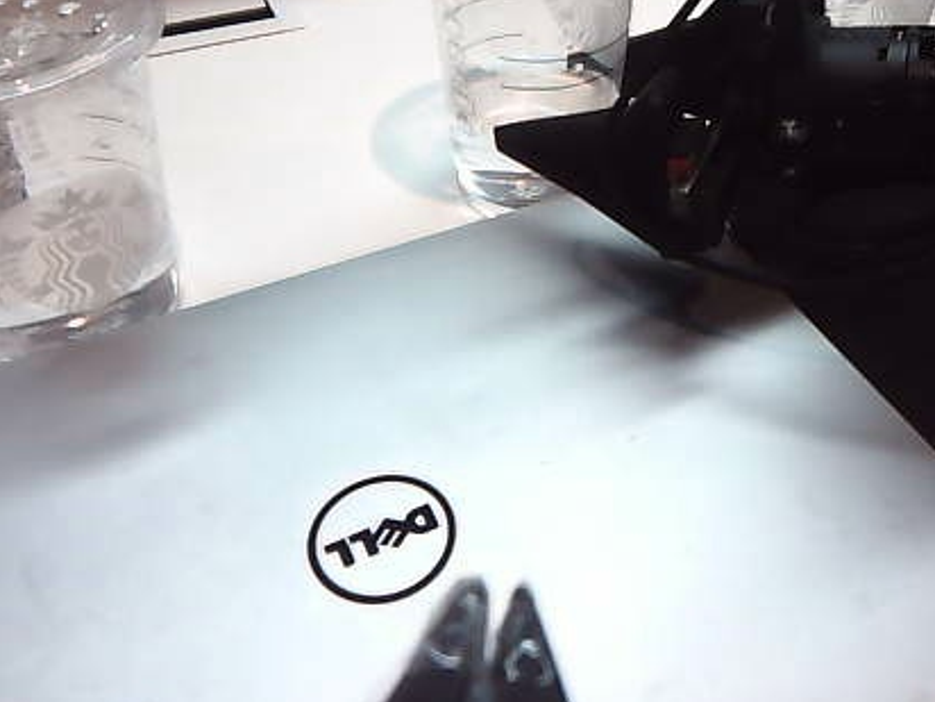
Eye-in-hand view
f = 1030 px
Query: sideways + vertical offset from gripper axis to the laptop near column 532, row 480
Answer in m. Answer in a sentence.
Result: To line the gripper up with the laptop near column 532, row 480 in its own frame, it should move 0.011 m left and 0.138 m down.
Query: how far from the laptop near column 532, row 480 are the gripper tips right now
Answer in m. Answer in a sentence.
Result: The Euclidean distance from the gripper fingertips to the laptop near column 532, row 480 is 0.214 m.
